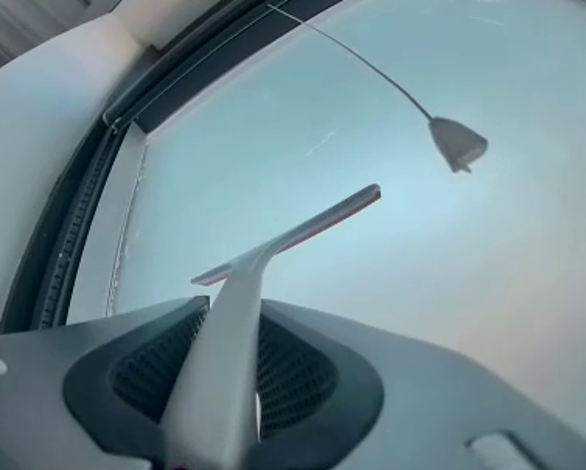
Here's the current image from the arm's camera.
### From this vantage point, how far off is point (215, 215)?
24.8 centimeters or so.

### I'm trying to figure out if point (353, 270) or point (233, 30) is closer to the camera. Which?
Closer: point (353, 270)

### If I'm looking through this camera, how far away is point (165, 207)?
The depth is 29.6 centimeters.

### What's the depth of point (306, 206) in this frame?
I'd say 20.5 centimeters.

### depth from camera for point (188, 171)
It's 31.0 centimeters away.

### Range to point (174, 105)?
41.3 centimeters.

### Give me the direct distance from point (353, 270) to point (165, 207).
It comes to 26.1 centimeters.

